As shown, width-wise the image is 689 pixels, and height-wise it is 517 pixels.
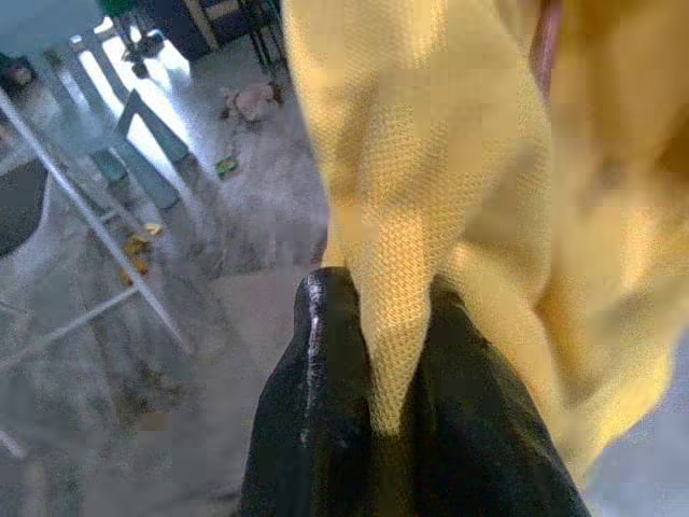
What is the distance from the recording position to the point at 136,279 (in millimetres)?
940

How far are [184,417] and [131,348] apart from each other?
256 mm

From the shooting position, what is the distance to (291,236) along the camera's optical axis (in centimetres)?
112.7

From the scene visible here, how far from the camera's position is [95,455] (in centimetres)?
90.2

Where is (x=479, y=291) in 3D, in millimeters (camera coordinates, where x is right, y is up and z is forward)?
(26, -6, 84)

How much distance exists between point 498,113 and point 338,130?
28 millimetres

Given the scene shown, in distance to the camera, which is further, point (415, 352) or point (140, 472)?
point (140, 472)

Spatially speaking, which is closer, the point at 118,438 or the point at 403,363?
the point at 403,363

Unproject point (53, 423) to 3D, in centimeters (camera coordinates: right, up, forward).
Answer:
(-65.8, -37.1, 97.0)

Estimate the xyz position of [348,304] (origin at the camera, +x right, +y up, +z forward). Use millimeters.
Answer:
(0, -7, 69)

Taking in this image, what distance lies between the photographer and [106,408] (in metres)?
0.958

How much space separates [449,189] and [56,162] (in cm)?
102.8

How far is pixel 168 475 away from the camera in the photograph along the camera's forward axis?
0.840 m

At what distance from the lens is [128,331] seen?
1.073 m

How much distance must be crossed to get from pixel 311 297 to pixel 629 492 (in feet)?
2.567

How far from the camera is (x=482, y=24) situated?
7.3 centimetres

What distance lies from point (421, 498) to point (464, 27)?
7.4cm

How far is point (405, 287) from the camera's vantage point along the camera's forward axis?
0.212 ft

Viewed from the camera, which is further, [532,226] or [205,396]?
[205,396]

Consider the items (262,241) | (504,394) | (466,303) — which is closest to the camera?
(504,394)

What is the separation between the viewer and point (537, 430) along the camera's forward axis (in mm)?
58

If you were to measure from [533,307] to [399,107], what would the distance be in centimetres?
6.7

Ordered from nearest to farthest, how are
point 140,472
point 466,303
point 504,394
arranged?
1. point 504,394
2. point 466,303
3. point 140,472
